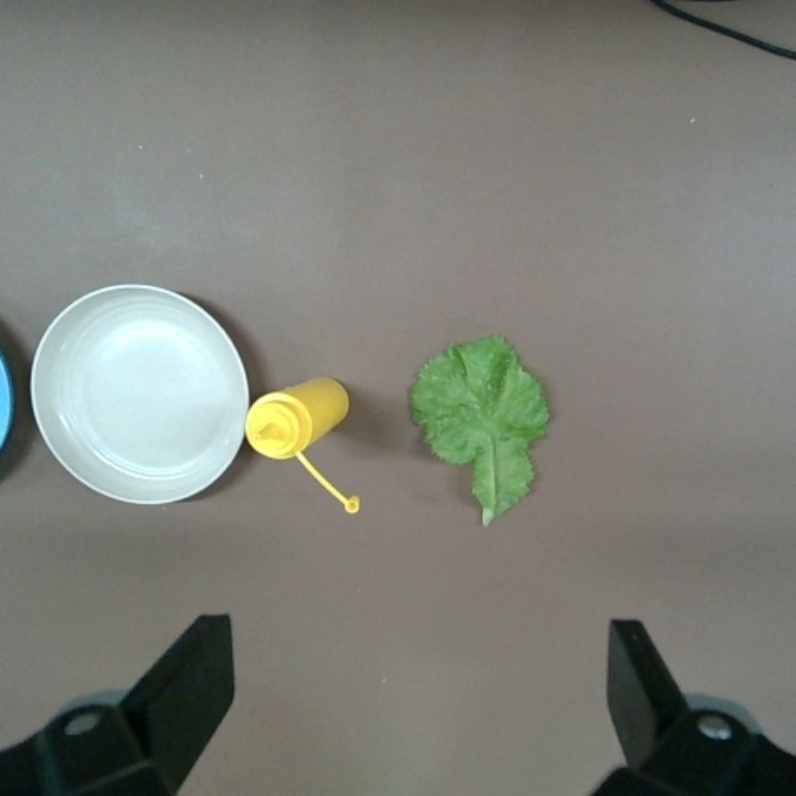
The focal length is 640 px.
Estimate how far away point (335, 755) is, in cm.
64.3
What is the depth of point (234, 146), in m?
0.56
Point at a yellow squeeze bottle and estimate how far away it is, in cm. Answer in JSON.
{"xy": [289, 418], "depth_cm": 44.1}
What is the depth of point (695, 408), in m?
0.58
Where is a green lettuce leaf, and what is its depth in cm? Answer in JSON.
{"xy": [476, 405], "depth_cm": 57.3}
